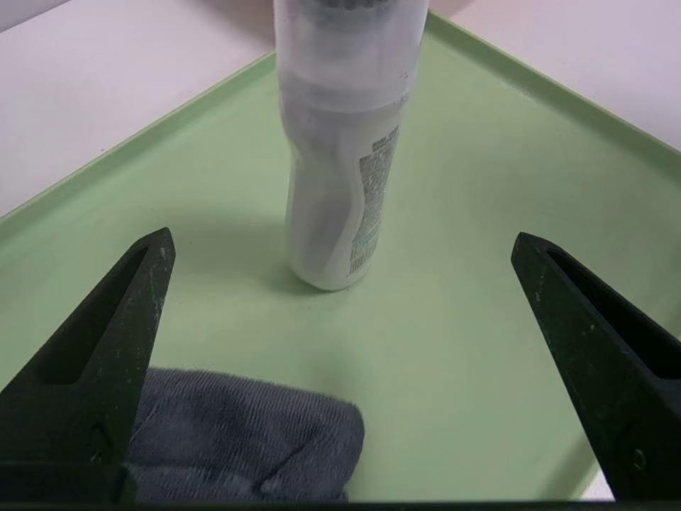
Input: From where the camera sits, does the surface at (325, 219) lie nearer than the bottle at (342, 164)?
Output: Nope
